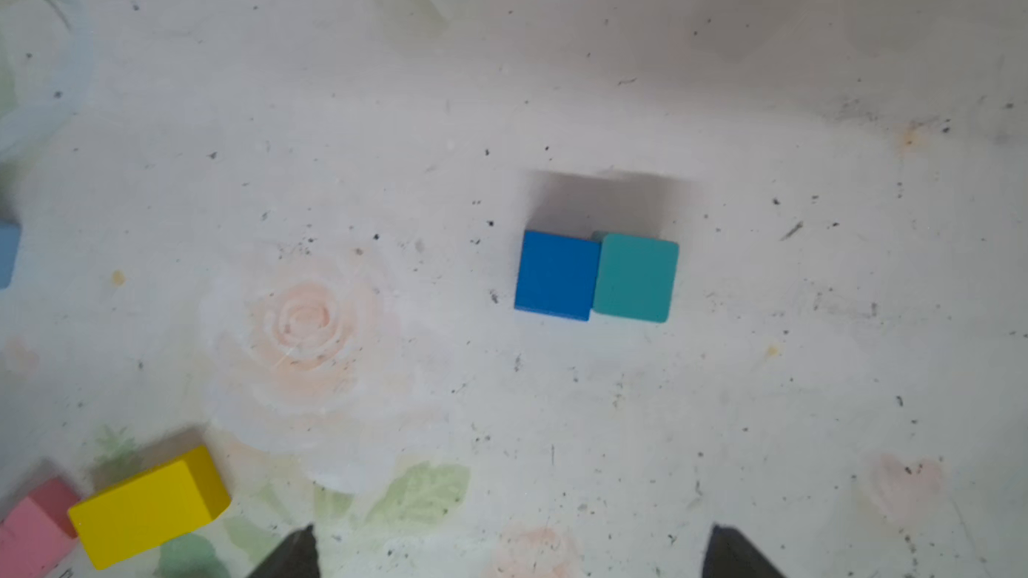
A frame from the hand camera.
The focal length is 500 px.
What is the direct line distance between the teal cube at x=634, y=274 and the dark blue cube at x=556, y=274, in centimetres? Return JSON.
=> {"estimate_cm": 3.0}
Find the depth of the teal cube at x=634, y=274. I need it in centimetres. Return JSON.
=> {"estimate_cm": 19.1}
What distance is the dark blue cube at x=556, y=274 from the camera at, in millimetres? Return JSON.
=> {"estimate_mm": 192}
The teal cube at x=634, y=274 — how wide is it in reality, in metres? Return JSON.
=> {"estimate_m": 0.029}
